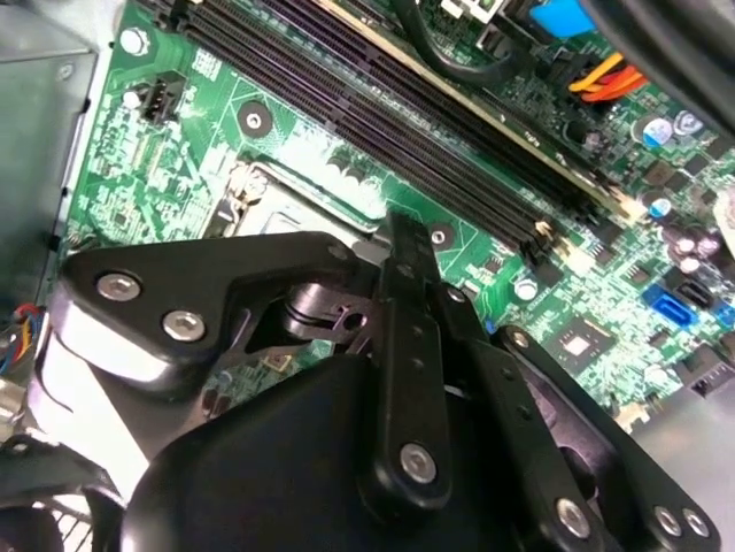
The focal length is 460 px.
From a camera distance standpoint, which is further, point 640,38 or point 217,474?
point 640,38

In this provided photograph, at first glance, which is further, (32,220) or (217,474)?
(32,220)

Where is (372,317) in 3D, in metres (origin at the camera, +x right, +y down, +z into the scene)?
(0.001, 0.010, 0.104)

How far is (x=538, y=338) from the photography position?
0.179 metres

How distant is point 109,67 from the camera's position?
0.490ft

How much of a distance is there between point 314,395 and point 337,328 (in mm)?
44

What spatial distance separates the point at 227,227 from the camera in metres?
0.170

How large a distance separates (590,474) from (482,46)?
111 mm

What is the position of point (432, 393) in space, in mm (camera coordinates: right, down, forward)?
(12, 21, 80)

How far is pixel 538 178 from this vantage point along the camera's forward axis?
0.146 metres

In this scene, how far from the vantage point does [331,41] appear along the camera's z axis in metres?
0.134

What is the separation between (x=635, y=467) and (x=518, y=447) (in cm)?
3.4

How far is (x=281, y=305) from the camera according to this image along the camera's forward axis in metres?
0.115

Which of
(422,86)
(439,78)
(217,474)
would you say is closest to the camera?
(217,474)

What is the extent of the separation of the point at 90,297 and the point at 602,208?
137 millimetres

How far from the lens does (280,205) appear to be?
0.529ft

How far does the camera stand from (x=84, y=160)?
16.7 centimetres

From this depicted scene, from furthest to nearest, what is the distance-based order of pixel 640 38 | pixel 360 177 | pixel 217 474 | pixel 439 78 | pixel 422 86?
1. pixel 360 177
2. pixel 422 86
3. pixel 439 78
4. pixel 640 38
5. pixel 217 474

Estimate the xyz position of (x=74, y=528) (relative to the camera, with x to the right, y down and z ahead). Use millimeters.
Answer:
(-111, 97, 171)

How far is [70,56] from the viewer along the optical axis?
0.146 meters

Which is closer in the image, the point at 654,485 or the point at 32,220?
the point at 654,485

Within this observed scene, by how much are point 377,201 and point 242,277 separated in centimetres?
8.1

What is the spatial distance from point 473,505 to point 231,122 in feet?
0.447
